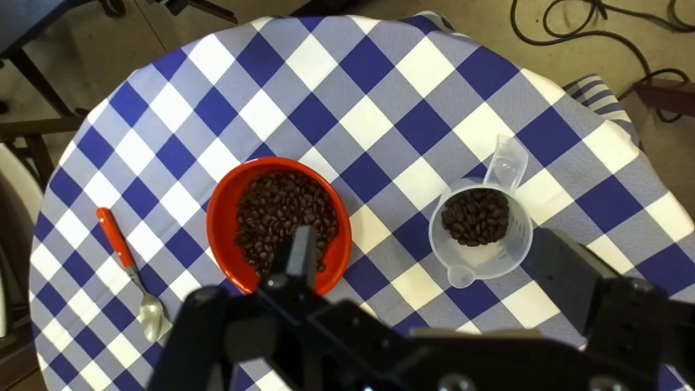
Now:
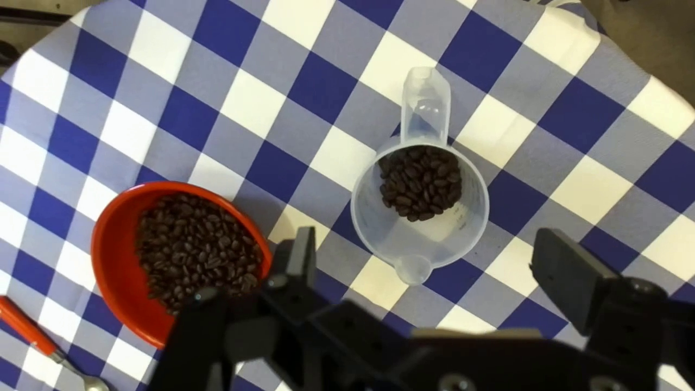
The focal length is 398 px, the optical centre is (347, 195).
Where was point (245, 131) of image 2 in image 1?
[353, 141]
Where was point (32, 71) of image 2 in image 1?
[208, 50]
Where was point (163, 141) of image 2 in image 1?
[287, 129]
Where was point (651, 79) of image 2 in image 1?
[668, 193]
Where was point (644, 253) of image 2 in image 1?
hidden
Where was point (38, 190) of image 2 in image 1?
[173, 136]
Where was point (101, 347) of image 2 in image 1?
[169, 274]
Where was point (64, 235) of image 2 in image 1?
[178, 177]
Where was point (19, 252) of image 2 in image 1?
[136, 179]
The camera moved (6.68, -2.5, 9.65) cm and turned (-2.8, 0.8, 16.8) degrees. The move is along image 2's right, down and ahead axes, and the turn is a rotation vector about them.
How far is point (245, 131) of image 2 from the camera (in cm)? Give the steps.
Same point in image 1: (353, 141)
Lens distortion: small
Corrected for the turn = (353, 141) rotated by (2.8, -0.8, -16.8) degrees = (329, 123)
Parallax in x = 329 - 245 = 84 px
Pixels from centre = 329 - 347 = -18 px
Depth = (focal length × move right - pixels from centre × move ahead) / parallax = (398 × 6.68 - (-18) × 9.65) / 84 = (2658.64 - (-173.7)) / 84 = 2832.34 / 84 = 33.7 cm
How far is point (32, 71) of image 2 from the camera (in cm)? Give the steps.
Same point in image 1: (208, 50)
Lens distortion: small
Corrected for the turn = (208, 50) rotated by (2.8, -0.8, -16.8) degrees = (160, 76)
Parallax in x = 160 - 32 = 128 px
Pixels from centre = 160 - 347 = -187 px
Depth = (focal length × move right - pixels from centre × move ahead) / parallax = (398 × 6.68 - (-187) × 9.65) / 128 = (2658.64 - (-1804.55)) / 128 = 4463.19 / 128 = 34.9 cm
